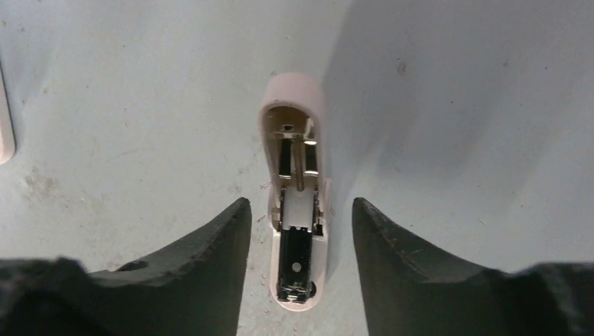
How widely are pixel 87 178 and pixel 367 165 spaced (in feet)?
0.528

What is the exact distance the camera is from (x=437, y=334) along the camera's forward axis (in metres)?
0.058

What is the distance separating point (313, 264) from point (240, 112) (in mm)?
88

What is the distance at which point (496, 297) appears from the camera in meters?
0.042

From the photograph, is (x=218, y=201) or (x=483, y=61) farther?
(x=218, y=201)

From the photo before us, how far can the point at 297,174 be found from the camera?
13.5 cm

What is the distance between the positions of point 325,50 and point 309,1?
2.6cm

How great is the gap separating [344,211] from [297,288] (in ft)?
0.143

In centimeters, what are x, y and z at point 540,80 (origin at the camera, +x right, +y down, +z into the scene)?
(11.2, -4.0, 14.8)

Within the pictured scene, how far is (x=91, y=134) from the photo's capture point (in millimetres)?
193

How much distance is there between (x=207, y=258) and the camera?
0.275 feet

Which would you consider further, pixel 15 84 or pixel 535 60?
pixel 15 84

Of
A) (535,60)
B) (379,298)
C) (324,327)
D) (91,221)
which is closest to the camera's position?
(379,298)

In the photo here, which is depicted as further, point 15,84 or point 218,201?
point 15,84

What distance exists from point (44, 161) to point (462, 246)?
0.239 meters

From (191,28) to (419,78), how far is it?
12.2 cm

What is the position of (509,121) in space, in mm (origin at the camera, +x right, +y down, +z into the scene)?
(99, -21, 151)

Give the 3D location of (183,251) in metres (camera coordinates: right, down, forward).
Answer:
(-0.030, 0.022, 0.089)

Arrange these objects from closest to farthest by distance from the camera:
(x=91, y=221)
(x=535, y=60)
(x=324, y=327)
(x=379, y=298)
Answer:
(x=379, y=298)
(x=535, y=60)
(x=324, y=327)
(x=91, y=221)

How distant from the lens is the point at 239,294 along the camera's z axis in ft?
0.395

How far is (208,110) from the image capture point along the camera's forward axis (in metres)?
0.178

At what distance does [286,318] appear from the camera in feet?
0.579

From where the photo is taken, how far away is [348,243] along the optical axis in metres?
0.168
